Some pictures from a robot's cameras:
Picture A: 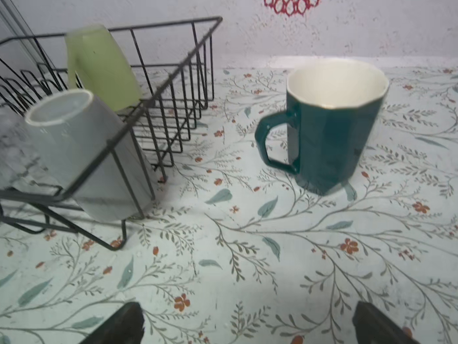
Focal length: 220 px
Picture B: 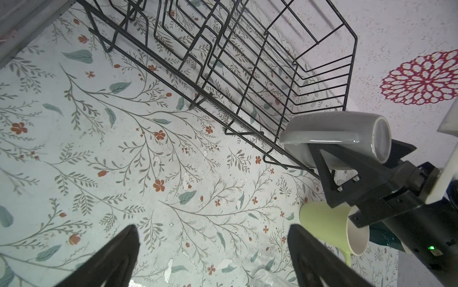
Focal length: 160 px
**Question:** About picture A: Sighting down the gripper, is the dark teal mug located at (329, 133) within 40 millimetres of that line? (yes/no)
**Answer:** no

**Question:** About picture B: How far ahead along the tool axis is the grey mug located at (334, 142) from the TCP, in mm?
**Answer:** 106 millimetres

